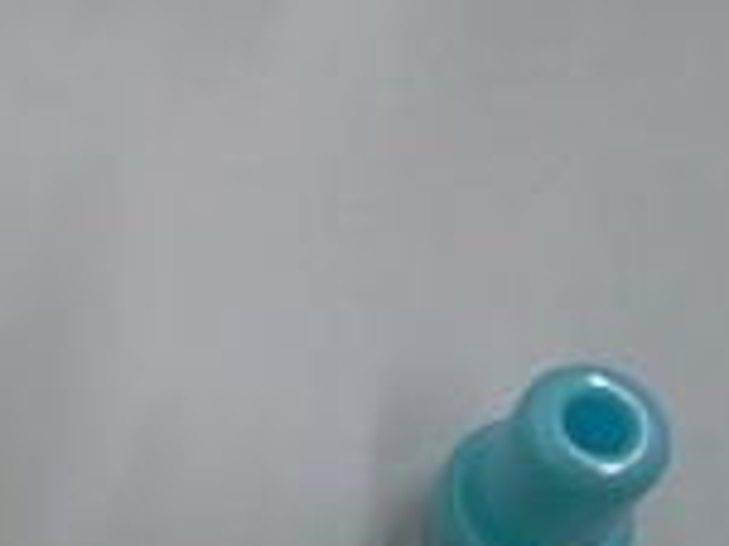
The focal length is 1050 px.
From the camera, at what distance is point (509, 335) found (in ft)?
0.59

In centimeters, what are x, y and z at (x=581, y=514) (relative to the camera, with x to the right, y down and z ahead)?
(2.5, 2.8, 12.7)

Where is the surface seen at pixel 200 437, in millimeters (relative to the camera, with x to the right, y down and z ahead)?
(-26, 25, 160)

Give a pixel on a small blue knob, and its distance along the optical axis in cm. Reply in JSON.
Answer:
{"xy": [547, 495], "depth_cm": 12.6}

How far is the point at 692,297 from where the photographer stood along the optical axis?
190mm

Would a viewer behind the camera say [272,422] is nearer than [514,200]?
Yes

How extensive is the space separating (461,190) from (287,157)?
0.03 metres

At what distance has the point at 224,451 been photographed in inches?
6.28

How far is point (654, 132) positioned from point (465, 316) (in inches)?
2.24

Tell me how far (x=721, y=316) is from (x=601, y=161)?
0.04 metres

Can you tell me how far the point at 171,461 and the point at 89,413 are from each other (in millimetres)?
15

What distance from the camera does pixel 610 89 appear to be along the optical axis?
0.21 metres

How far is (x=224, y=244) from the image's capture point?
181mm

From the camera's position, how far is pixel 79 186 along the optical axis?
0.603 ft

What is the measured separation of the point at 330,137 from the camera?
19.8 centimetres

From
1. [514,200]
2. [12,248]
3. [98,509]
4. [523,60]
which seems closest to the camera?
[98,509]

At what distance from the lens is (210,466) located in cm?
15.8

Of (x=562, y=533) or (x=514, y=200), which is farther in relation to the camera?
(x=514, y=200)
